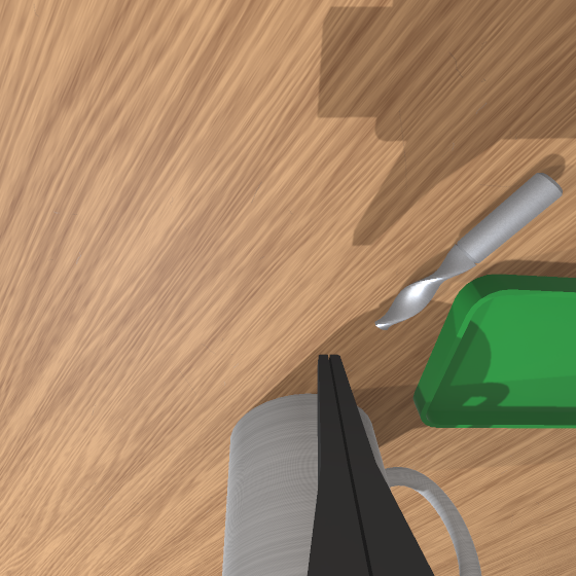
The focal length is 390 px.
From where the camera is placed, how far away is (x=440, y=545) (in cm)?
34.9

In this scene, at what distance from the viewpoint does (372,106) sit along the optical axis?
0.433ft

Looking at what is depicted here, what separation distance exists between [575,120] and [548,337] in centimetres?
10.9

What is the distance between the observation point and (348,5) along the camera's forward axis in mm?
115

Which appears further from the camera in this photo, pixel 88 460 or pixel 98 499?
pixel 98 499

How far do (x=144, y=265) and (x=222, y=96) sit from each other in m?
0.07

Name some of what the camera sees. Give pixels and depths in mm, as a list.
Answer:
- tray (504, 356): 205 mm
- mug (290, 490): 173 mm

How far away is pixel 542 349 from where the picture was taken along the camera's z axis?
203 mm

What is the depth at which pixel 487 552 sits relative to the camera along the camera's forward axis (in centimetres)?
36.6

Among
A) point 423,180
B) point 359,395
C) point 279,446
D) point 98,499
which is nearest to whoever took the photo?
point 423,180

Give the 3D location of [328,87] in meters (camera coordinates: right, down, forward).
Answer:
(0.013, -0.066, 0.128)

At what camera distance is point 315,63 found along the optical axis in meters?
0.12

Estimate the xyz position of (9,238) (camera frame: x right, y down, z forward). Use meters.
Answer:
(-0.109, -0.019, 0.151)

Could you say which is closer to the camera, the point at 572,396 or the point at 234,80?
the point at 234,80

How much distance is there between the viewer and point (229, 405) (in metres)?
0.22

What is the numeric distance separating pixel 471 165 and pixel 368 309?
0.07 metres

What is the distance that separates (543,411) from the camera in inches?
9.28

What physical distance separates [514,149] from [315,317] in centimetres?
10.5
